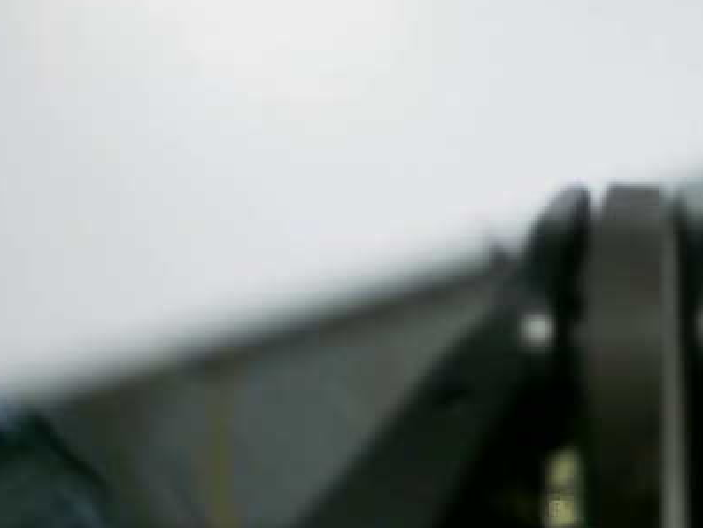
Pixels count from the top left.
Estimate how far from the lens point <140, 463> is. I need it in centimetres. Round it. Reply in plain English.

Point <140, 463> lies at roughly 96 centimetres from the camera.

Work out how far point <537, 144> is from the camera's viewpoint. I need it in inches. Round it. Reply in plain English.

The z-distance from the camera to point <537, 144> is 9 inches.

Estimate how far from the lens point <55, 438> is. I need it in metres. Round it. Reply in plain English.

Seen from the camera, point <55, 438> lies at a depth of 0.94 metres.

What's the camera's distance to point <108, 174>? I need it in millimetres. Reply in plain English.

The z-distance from the camera to point <108, 174> is 264 millimetres.

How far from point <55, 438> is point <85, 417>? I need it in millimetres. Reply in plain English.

Point <85, 417> and point <55, 438> are 31 millimetres apart.

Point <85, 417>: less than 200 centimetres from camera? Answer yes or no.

yes

